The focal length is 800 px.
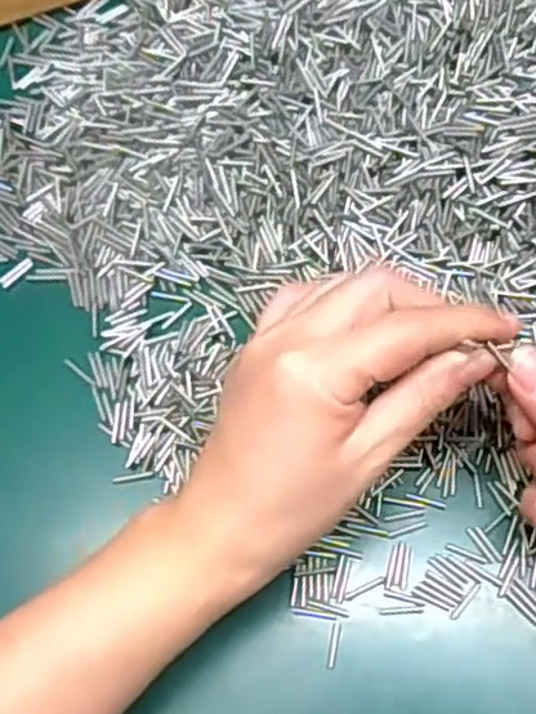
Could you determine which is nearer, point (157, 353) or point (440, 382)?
point (440, 382)

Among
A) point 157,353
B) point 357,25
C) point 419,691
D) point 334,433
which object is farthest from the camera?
point 357,25

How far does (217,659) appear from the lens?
0.316 metres

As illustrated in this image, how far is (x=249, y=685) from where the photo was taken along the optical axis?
31.4 cm

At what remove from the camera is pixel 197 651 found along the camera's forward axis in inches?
12.45

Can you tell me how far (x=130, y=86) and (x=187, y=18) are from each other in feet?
0.147

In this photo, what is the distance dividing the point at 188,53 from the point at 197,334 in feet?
0.463

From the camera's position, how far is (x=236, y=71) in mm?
401

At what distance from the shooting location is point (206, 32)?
41.0cm

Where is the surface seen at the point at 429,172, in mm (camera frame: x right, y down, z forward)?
(74, -83, 369)

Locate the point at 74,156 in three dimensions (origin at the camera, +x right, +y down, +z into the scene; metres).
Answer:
(-0.089, -0.092, 0.404)

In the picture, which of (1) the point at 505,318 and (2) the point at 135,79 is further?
(2) the point at 135,79

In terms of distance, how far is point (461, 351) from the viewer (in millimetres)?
264

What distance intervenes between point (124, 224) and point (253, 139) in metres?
0.071

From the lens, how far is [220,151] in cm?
38.5

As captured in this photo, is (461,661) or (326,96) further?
(326,96)

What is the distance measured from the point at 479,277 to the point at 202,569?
181 mm

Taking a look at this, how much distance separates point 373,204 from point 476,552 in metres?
0.164

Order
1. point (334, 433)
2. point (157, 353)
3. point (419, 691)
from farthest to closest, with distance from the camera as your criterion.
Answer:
point (157, 353), point (419, 691), point (334, 433)

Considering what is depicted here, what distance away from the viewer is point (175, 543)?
0.892 ft

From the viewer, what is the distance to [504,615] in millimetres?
305

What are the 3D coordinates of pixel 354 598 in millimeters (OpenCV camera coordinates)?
(35, 98, 315)

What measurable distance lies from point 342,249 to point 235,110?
0.085 m
